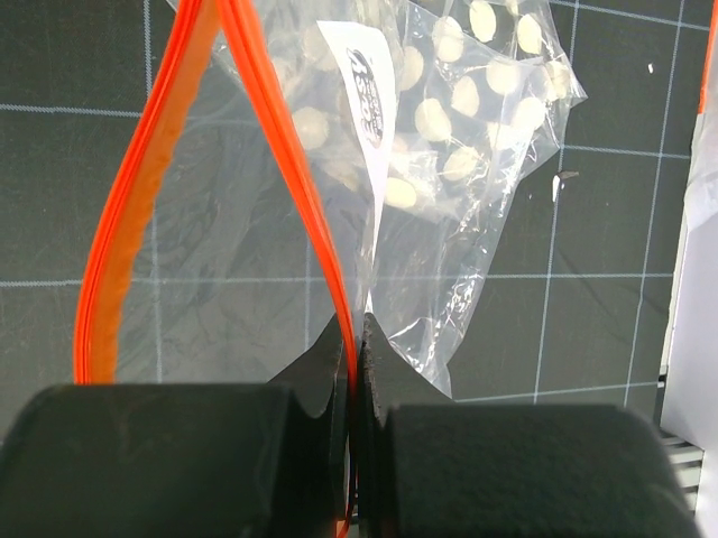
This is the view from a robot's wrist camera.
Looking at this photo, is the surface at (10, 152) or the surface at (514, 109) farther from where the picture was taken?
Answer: The surface at (514, 109)
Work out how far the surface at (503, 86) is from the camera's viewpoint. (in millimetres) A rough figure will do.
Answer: About 324mm
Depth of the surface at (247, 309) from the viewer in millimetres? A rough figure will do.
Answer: About 316mm
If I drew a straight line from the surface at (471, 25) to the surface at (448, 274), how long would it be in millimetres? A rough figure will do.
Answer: About 181mm
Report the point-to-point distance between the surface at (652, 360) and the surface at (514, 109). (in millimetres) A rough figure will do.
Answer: About 284mm
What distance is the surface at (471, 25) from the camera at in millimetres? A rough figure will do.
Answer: About 310mm
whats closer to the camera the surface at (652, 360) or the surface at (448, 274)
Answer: The surface at (448, 274)
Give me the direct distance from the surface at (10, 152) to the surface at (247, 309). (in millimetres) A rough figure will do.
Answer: About 173mm
